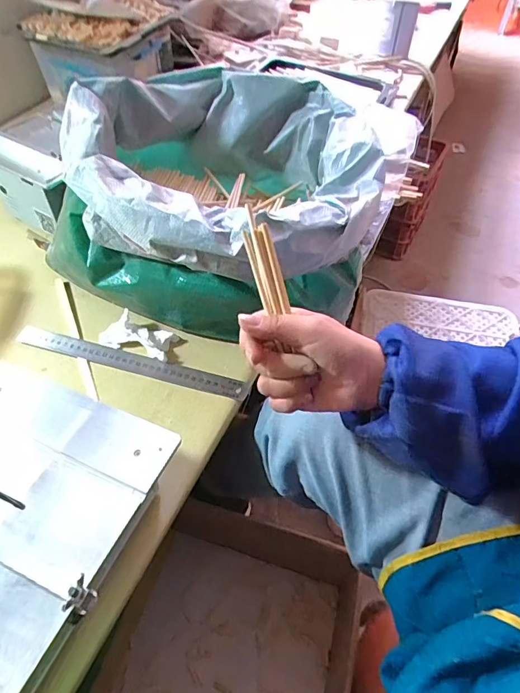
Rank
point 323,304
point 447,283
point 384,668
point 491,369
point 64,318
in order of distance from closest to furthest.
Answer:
point 491,369, point 384,668, point 323,304, point 64,318, point 447,283

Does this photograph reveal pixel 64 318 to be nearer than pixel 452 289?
Yes

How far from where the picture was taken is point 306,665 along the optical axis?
0.675 meters

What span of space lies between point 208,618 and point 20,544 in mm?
464

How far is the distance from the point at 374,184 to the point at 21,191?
0.533 metres

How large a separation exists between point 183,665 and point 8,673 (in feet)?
1.481

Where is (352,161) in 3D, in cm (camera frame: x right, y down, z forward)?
(11.2, -22.5, 54.4)

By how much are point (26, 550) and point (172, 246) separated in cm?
30.5

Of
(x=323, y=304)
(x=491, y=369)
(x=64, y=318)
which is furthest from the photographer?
(x=64, y=318)

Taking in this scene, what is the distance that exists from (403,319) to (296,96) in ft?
2.356

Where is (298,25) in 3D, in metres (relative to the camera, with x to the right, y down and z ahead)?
(0.114, -0.941, 1.314)

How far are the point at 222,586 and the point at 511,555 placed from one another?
517mm

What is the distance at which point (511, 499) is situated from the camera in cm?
40.7

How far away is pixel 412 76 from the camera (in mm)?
1096

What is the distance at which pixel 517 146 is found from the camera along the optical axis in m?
2.061

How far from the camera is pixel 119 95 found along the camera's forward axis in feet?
1.852

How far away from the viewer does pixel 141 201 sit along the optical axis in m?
0.463

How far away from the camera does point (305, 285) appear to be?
53.7 cm

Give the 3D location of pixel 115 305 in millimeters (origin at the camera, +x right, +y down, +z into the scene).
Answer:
(-211, -59, 655)

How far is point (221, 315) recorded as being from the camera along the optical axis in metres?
0.573

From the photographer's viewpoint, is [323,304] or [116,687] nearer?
[323,304]

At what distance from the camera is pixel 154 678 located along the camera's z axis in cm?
66.6

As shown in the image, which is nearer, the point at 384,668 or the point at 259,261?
the point at 259,261
